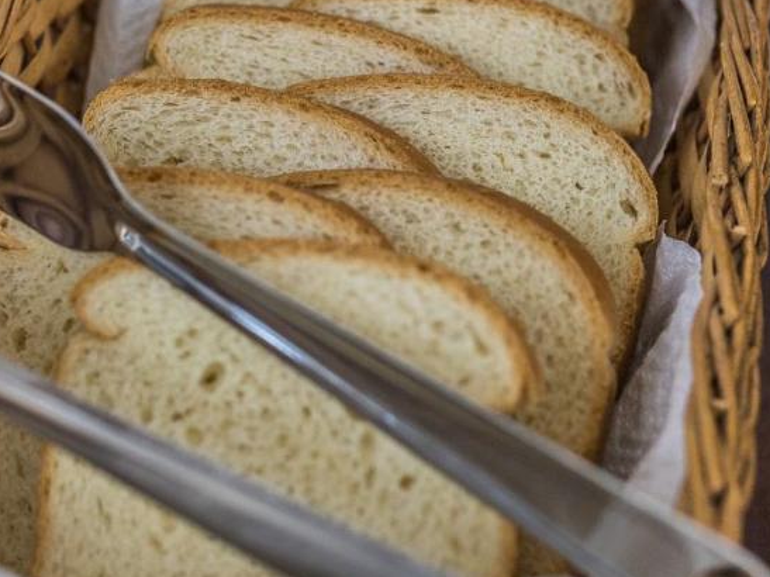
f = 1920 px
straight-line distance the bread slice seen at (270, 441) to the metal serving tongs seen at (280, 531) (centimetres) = 6.5
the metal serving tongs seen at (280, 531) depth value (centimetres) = 34.2
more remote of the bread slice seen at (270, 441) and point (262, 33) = point (262, 33)
